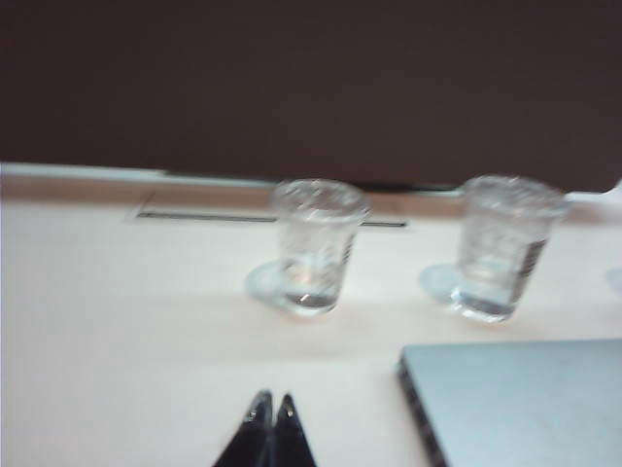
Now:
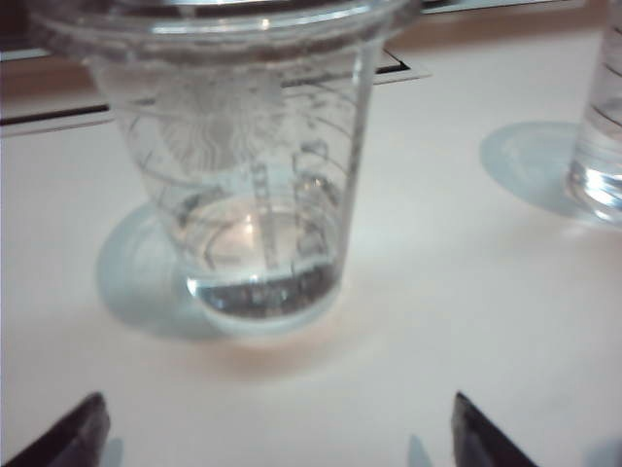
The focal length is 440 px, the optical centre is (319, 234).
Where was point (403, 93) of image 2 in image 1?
[398, 238]
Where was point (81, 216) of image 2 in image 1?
[235, 261]
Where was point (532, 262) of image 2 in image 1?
[417, 316]
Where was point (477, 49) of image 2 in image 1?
[453, 222]
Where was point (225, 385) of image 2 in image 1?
[286, 323]
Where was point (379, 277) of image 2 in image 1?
[352, 307]
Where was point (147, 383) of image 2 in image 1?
[260, 317]
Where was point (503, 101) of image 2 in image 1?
[449, 253]
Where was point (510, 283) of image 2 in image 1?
[404, 320]
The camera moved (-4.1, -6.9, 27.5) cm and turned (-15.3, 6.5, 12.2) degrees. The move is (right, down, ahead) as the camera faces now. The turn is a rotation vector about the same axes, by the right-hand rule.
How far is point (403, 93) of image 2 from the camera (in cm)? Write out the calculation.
Same point in image 1: (398, 238)
Lens distortion: small
Corrected for the turn = (398, 238) rotated by (15.3, -6.5, -12.2) degrees = (336, 107)
Shift in x = 336 − 403 = -67 px
Pixels from centre = 336 − 319 = 17 px
Depth = (focal length × move right − pixels from centre × move ahead) ÷ shift = (440 × (-4.1) − 17 × 27.5) ÷ (-67) = (-1804 − 467.5) ÷ (-67) = -2271.5 ÷ (-67) = 33.9 cm
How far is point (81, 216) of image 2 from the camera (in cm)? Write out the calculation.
Same point in image 1: (235, 261)
Lens distortion: small
Corrected for the turn = (235, 261) rotated by (15.3, -6.5, -12.2) degrees = (176, 166)
Shift in x = 176 − 81 = 95 px
Pixels from centre = 176 − 319 = -143 px
Depth = (focal length × move right − pixels from centre × move ahead) ÷ shift = (440 × (-4.1) − (-143) × 27.5) ÷ 95 = (-1804 − (-3932.5)) ÷ 95 = 2128.5 ÷ 95 = 22.4 cm
